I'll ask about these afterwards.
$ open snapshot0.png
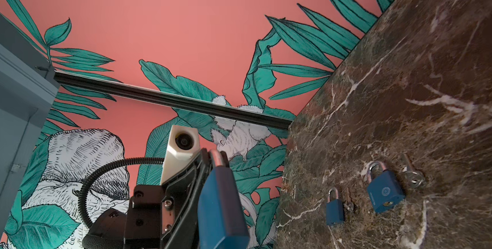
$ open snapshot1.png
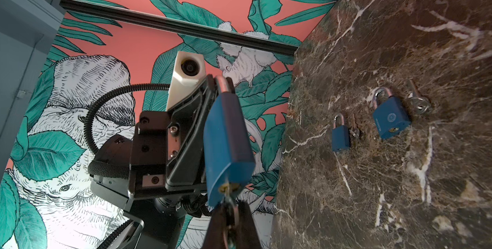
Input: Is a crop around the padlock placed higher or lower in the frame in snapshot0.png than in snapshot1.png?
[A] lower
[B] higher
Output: [A] lower
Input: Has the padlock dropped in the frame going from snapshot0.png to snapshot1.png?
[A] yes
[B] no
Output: [B] no
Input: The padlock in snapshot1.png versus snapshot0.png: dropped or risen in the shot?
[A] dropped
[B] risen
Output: [B] risen
